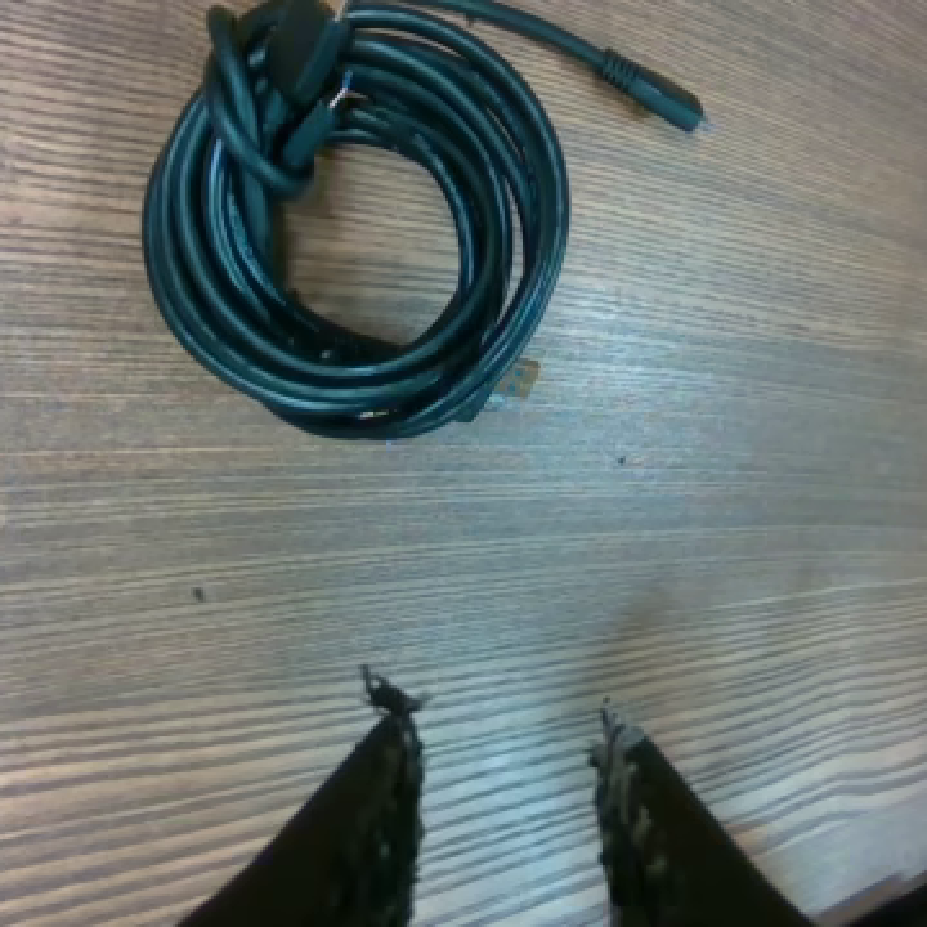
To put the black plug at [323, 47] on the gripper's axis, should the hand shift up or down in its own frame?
up

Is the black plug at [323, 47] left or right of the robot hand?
left

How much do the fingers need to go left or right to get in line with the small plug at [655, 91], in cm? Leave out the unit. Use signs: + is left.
-4.5

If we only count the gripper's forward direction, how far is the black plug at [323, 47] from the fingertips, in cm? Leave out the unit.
13.6

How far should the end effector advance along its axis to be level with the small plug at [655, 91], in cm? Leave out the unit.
23.4

